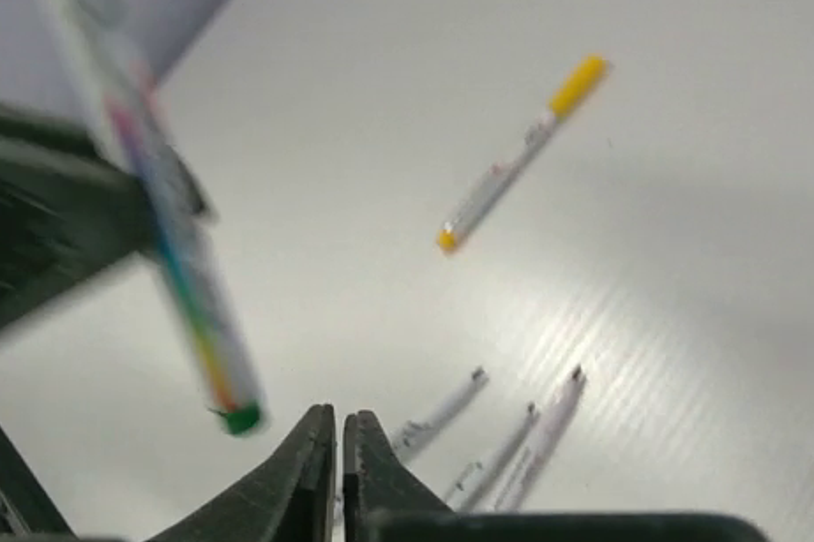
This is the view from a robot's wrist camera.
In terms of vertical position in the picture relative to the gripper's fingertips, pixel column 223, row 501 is further down.
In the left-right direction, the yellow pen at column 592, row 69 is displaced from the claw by 13.0cm right.
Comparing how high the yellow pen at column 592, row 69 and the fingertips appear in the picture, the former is higher.
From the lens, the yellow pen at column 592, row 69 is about 39.5cm away.
